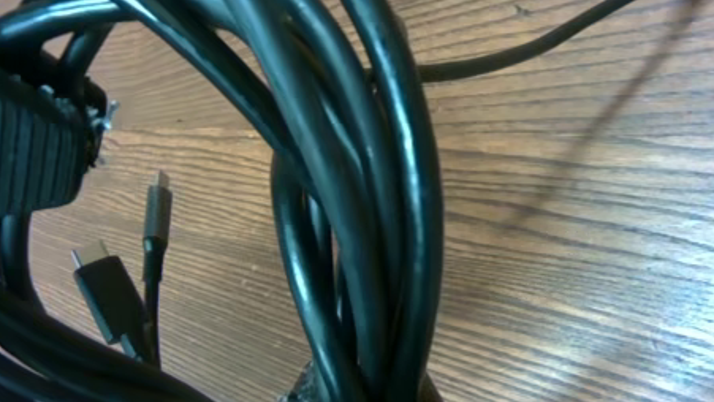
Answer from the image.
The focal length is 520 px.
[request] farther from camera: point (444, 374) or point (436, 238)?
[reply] Point (444, 374).
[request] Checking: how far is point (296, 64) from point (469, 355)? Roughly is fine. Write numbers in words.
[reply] One hundred eighty millimetres.
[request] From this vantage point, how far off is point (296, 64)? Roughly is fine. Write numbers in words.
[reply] Sixty-two millimetres.
